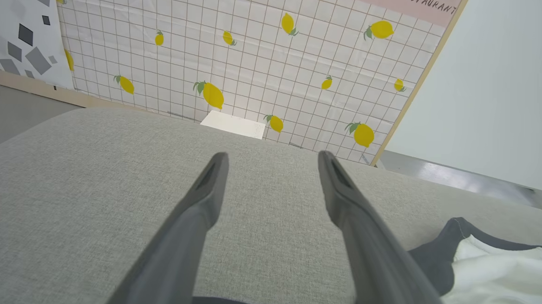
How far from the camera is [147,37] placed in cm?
72.4

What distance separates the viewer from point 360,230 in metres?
0.073

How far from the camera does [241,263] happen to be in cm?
18.8

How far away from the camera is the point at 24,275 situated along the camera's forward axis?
0.144m

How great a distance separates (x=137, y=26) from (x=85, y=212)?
74.2 centimetres

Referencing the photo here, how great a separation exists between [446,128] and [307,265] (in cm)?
107.7

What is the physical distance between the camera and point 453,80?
0.872 meters

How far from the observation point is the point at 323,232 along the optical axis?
0.768ft

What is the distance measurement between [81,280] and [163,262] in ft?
0.490

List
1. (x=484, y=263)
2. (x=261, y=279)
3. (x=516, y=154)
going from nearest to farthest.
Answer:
(x=261, y=279) < (x=484, y=263) < (x=516, y=154)

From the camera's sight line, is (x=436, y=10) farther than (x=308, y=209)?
Yes

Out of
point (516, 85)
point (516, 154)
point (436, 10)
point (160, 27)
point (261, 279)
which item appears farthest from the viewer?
point (516, 154)

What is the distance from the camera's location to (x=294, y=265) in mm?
198

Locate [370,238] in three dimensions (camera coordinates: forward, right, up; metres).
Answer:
(0.069, 0.029, -0.026)

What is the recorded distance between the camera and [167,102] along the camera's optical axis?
84.8 centimetres

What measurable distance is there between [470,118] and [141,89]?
1323 millimetres

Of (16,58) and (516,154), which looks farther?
(516,154)

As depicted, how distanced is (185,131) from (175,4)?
1.838 ft

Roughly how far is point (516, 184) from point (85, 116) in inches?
66.84

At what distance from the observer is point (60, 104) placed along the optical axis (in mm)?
876

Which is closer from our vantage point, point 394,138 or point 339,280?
point 339,280

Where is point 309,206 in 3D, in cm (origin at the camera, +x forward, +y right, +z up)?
(26.1, 4.2, -6.1)

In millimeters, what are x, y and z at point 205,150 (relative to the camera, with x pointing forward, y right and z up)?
(304, -88, 2)
